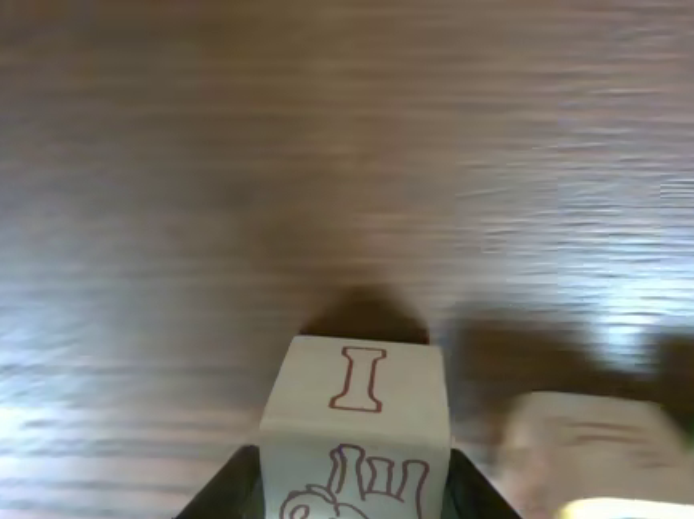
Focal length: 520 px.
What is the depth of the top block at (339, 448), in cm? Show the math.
Actual size: about 3.0 cm
Edge pixels: (261, 442), (448, 457)
Size in the image = sqrt((448 - 261)^2 + (457 - 442)^2) = 188 px
Depth = focal length * actual size / size in the image = 520 * 3.0 / 188 = 8.3 cm
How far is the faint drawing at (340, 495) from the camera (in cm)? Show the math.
Actual size: about 2.1 cm
Edge pixels: (290, 495), (421, 497)
Size in the image = sqrt((421 - 290)^2 + (497 - 495)^2) = 131 px
Depth = focal length * actual size / size in the image = 520 * 2.1 / 131 = 8.3 cm
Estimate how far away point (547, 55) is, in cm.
8.6
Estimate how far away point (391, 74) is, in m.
0.09
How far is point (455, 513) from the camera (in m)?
0.07
